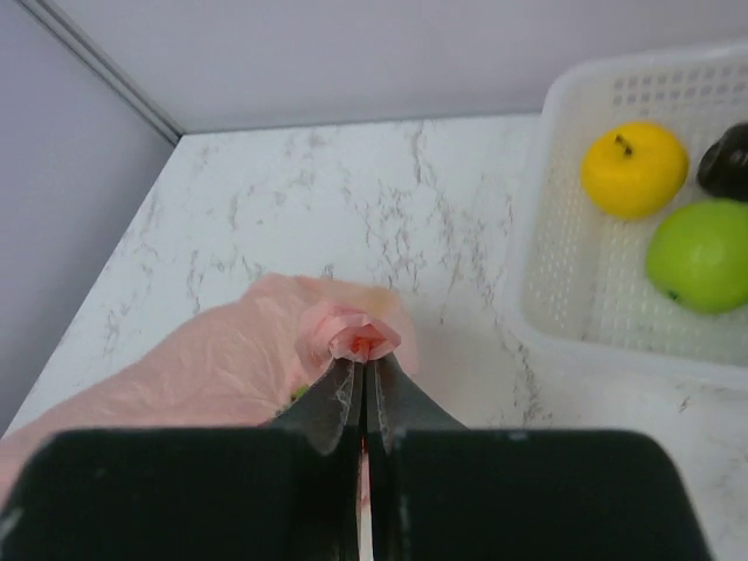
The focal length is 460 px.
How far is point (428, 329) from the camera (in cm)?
44.9
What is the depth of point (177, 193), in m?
0.751
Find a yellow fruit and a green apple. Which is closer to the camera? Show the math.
Yellow fruit: at (635, 166), depth ≈ 36.0 cm
Green apple: at (697, 254), depth ≈ 30.3 cm
Comparison: 30.3 < 36.0
Closer to the camera: green apple
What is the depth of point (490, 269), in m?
0.451
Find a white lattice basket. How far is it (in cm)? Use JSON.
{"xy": [580, 300], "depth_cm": 39.7}
